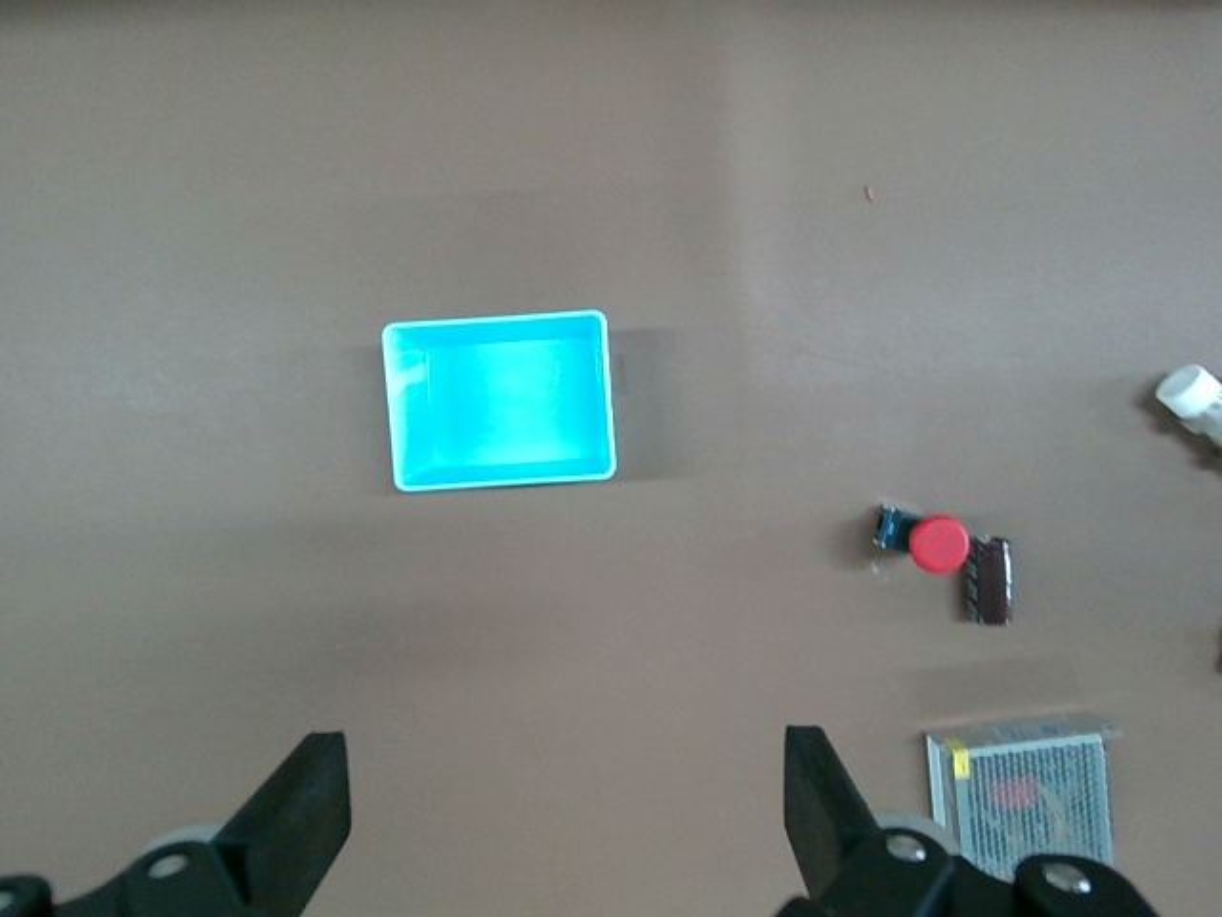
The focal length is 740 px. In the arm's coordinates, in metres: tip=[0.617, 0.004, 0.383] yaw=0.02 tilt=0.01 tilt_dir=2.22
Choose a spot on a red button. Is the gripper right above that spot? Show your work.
Red button: pixel (940, 543)
Where the gripper would land: (607, 509)
Offset right in the picture ≈ 0.215 m
Offset up in the picture ≈ -0.016 m
Picture right, in the arm's axes = (cos(yaw), sin(yaw)) = (cos(0.02), sin(0.02)) = (1.000, 0.020)
Picture up, in the arm's axes = (-sin(yaw), cos(yaw)) = (-0.020, 1.000)
Move = offset right * picture right + offset up * picture up = 0.215 * (1.000, 0.020) + (-0.016) * (-0.020, 1.000) = (0.215, -0.012) m
Goal = tip + move = (0.617, 0.004) + (0.215, -0.012) = (0.832, -0.008) m
Length of the move = sqrt(0.215^2 + (-0.012)^2) = 0.215 m
Lined up (within 0.02 m)? 0.215 >= 0.02, so no
